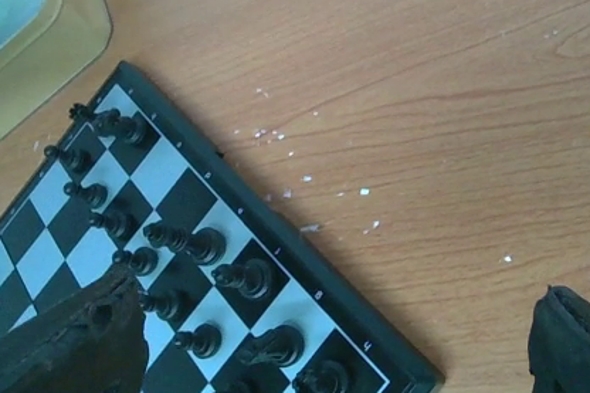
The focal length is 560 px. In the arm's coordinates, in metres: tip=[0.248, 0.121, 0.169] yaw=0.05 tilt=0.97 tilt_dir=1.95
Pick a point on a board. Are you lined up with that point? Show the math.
Board: at (43, 251)
Where the gripper would land if lowered vertically: (512, 333)
Gap right in the picture ≈ -0.273 m
Gap up in the picture ≈ 0.050 m
Picture right, in the arm's axes = (cos(yaw), sin(yaw)) = (cos(0.05), sin(0.05)) = (0.999, 0.050)
Picture up, in the arm's axes = (-sin(yaw), cos(yaw)) = (-0.050, 0.999)
Move = gap right * picture right + gap up * picture up = -0.273 * (0.999, 0.050) + 0.050 * (-0.050, 0.999) = (-0.275, 0.036) m
Goal = tip + move = (0.248, 0.121) + (-0.275, 0.036) = (-0.027, 0.157) m
Distance to move = sqrt((-0.275)^2 + 0.036^2) = 0.277 m
Lined up (within 0.02 m)? 0.277 >= 0.02, so no
